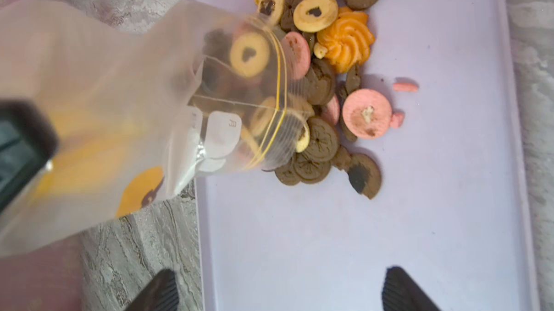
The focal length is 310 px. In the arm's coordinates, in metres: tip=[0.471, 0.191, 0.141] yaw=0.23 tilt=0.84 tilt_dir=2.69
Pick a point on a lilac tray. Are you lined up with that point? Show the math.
Lilac tray: pixel (407, 246)
Spot straight below the gripper: (411, 205)
Gap right in the picture ≈ -0.004 m
Gap up in the picture ≈ -0.025 m
Picture right, in the arm's axes = (cos(yaw), sin(yaw)) = (cos(0.23), sin(0.23)) = (0.974, 0.228)
Picture up, in the arm's axes = (-sin(yaw), cos(yaw)) = (-0.228, 0.974)
Move = gap right · picture right + gap up · picture up = -0.004 · (0.974, 0.228) + (-0.025) · (-0.228, 0.974) = (0.002, -0.025) m
New position = tip + move = (0.471, 0.191) + (0.002, -0.025) = (0.473, 0.166) m
Distance to move = √(0.002² + (-0.025)²) = 0.025 m
Lined up (within 0.02 m)? 0.025 ≥ 0.02, so no
